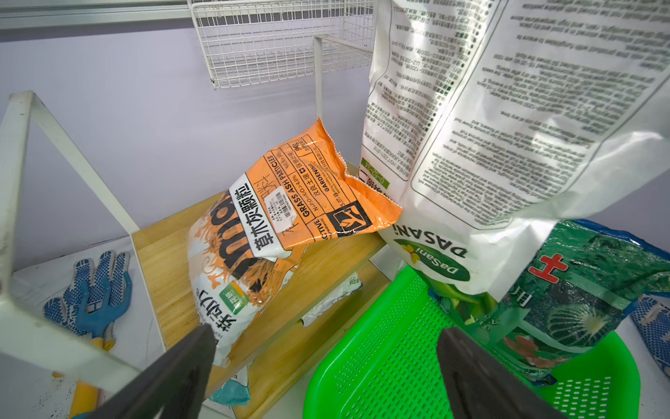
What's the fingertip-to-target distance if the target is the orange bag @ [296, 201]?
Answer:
Looks like 4.8 inches.
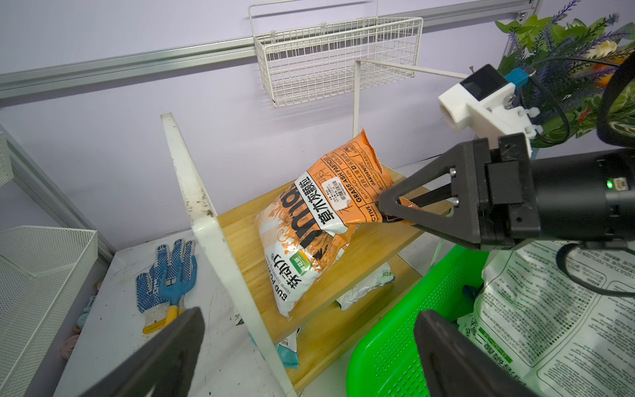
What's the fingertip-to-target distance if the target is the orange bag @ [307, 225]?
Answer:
Looks like 5.0 inches.
